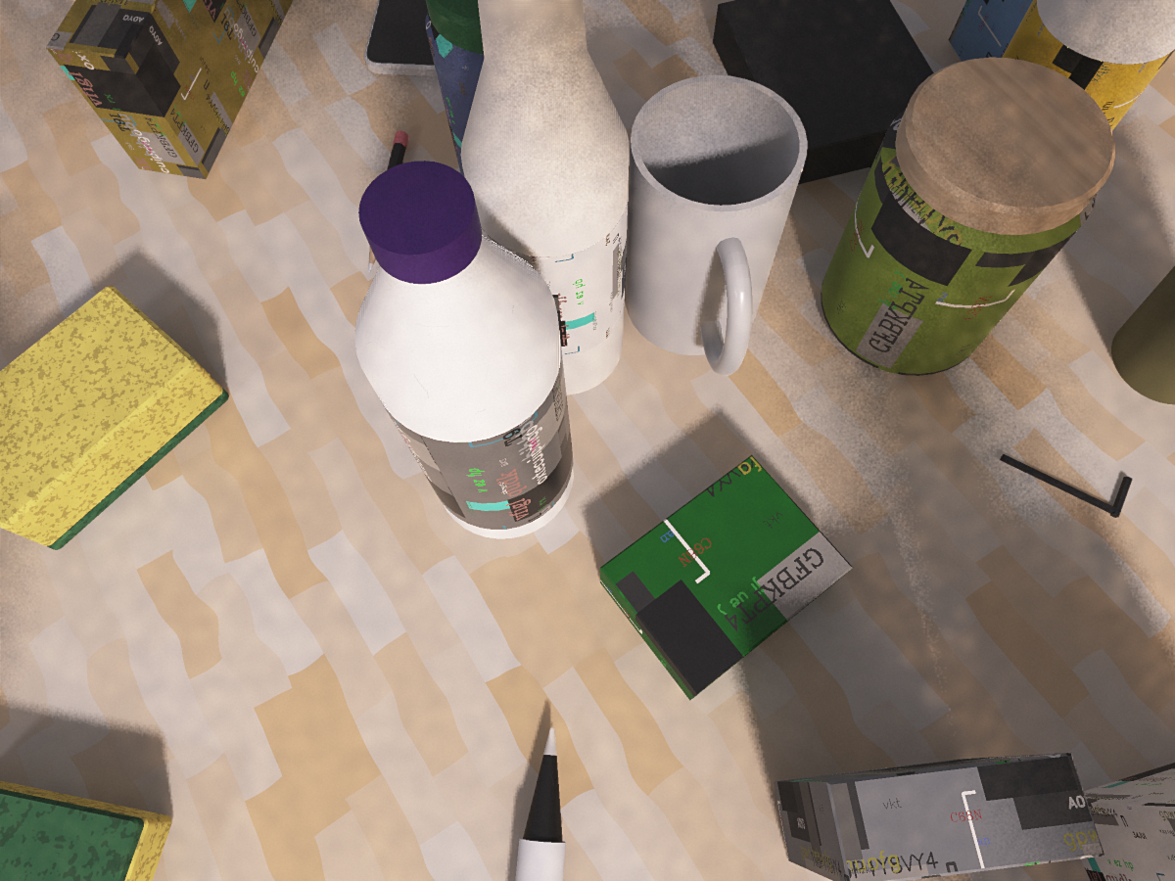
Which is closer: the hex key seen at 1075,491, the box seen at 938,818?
the box

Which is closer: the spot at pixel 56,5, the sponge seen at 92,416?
the sponge seen at 92,416

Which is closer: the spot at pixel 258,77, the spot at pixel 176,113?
the spot at pixel 176,113

